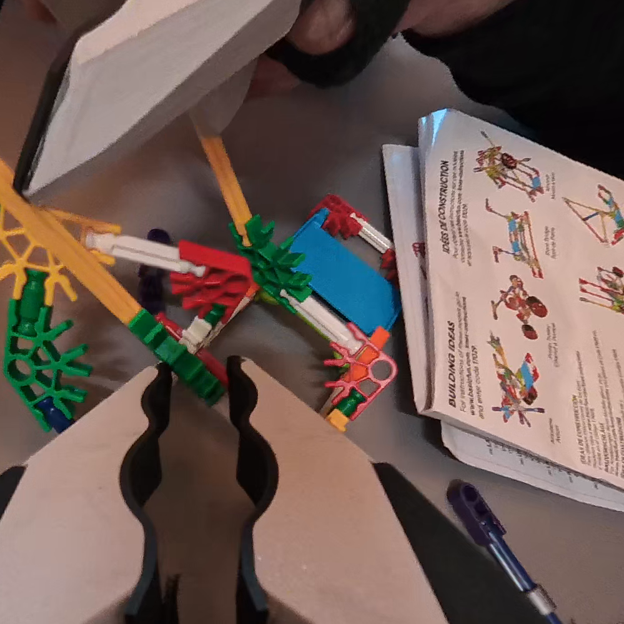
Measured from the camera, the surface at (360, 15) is 5.6 in away.
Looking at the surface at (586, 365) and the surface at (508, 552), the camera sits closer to the surface at (508, 552).
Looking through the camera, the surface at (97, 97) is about 3.8 in away.
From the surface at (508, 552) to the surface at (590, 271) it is 6.3 in.
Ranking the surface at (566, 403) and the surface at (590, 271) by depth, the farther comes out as the surface at (590, 271).
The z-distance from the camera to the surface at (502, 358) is 9.4 in.
